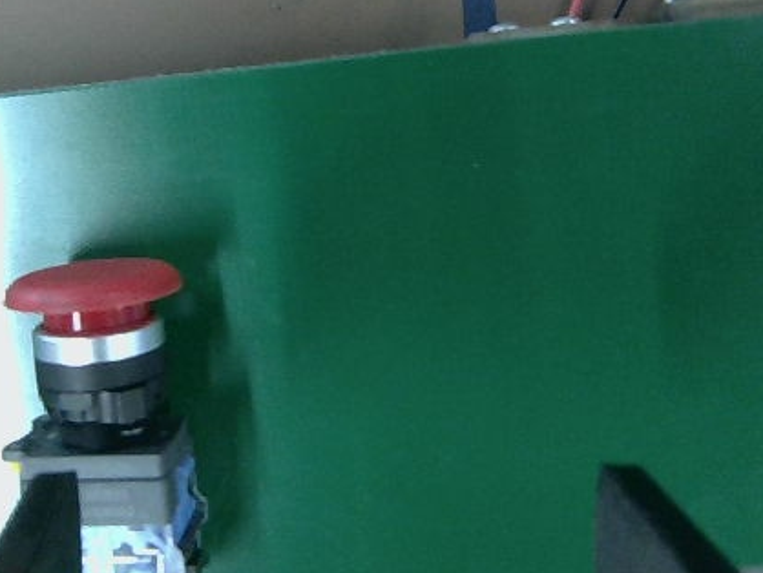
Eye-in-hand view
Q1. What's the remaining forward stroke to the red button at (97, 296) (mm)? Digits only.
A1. 32

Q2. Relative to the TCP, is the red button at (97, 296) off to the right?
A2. Nope.

